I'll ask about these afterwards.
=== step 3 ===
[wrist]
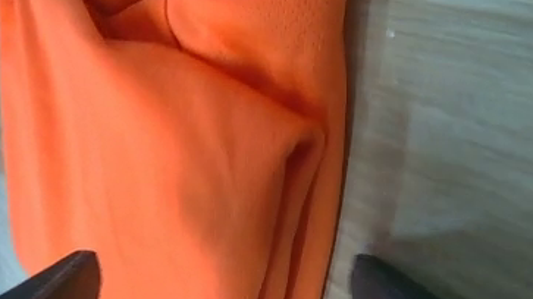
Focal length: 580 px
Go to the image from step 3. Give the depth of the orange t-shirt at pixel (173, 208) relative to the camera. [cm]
16.3 centimeters from the camera.
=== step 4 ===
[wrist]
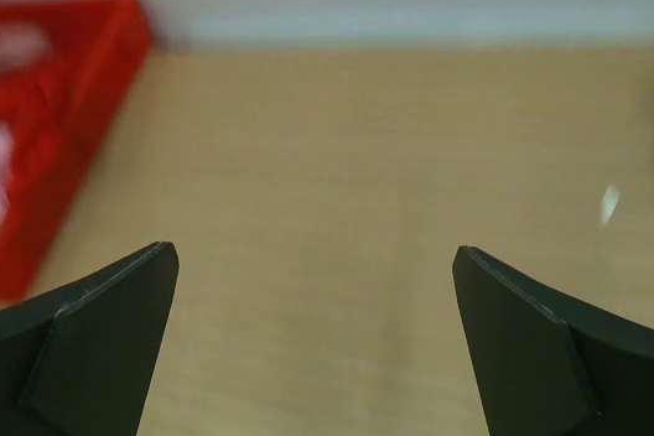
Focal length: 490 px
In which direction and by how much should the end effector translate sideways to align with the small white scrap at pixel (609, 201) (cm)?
My estimate is 25.4 centimeters to the right.
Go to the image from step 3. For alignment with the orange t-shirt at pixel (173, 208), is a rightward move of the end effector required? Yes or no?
no
